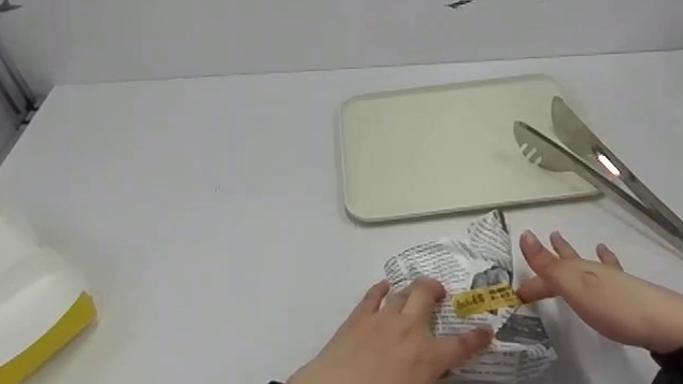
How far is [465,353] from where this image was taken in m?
0.447

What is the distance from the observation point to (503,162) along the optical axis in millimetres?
669

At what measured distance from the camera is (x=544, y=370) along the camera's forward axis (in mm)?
482

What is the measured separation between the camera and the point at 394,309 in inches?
17.63

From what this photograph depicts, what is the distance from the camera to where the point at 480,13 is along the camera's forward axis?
0.761 meters

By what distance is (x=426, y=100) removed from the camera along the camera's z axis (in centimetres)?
76.0

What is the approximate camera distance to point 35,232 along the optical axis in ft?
2.129

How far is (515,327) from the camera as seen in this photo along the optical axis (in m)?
0.486

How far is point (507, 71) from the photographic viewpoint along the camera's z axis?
789mm
